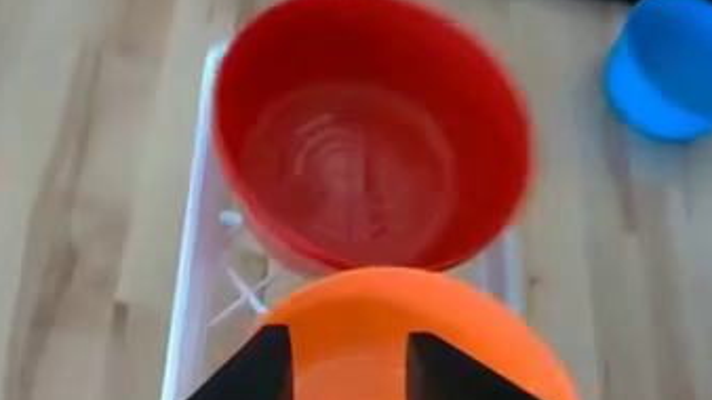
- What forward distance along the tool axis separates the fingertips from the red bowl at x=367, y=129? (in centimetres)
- 19.7 cm
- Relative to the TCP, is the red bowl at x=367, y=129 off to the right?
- Yes
